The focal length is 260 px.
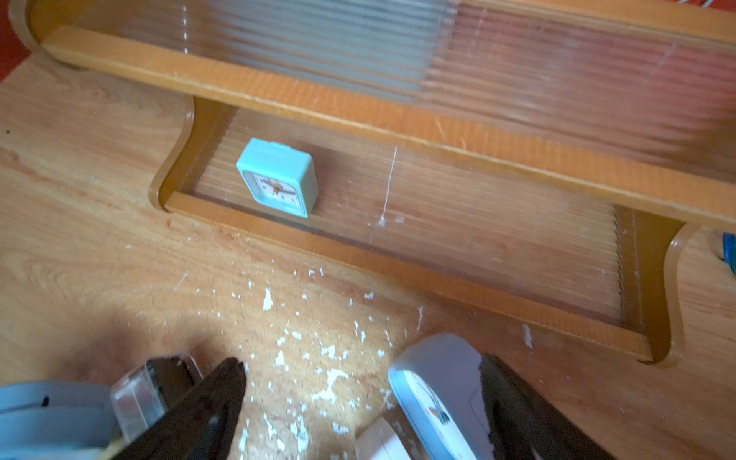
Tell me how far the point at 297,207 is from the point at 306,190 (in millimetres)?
22

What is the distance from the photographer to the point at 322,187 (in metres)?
0.303

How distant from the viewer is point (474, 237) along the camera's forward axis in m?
0.281

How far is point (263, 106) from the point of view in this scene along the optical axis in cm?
14.3

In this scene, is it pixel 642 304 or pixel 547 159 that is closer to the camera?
pixel 547 159

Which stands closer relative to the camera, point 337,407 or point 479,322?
point 337,407

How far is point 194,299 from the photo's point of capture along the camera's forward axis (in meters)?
0.261

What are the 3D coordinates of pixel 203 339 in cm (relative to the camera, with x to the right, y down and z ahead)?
(-15.0, 10.3, 24.7)

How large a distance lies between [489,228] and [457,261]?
0.053 metres

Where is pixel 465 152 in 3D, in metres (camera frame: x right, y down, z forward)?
(0.053, -0.033, 0.129)

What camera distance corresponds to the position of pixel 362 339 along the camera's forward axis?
24.7cm

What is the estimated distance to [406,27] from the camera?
0.172m

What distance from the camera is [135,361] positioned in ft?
0.789

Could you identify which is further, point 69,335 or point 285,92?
point 69,335

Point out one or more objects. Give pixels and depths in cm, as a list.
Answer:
- light-blue clock (434,393): 15.7 cm

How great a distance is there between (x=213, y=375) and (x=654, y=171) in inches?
8.15

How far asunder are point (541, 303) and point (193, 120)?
405 mm

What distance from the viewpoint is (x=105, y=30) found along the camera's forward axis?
0.167 m
